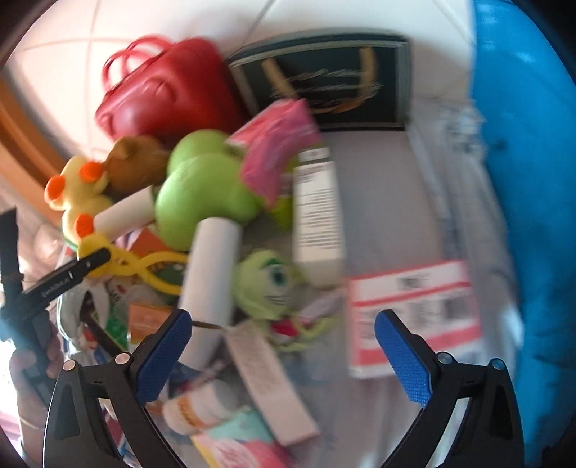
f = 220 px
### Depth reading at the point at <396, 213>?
0.257m

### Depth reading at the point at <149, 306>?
0.211m

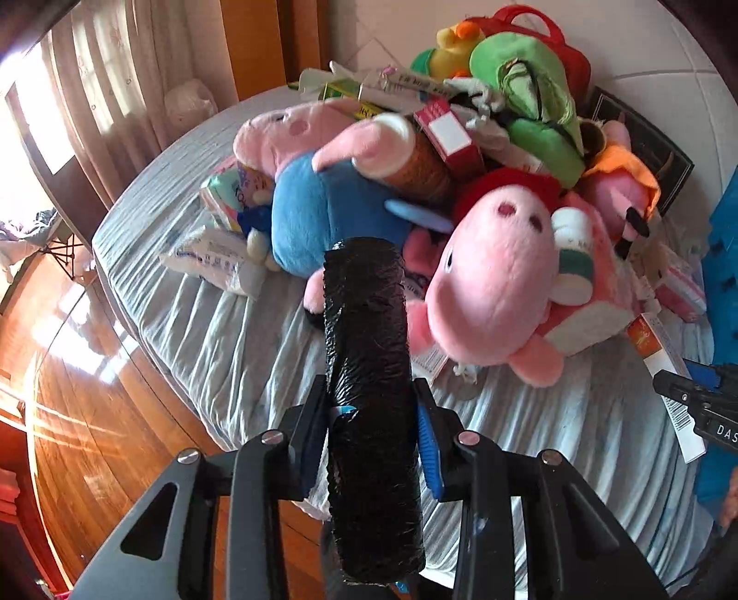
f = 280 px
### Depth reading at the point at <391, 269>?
0.118m

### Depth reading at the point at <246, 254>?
0.246m

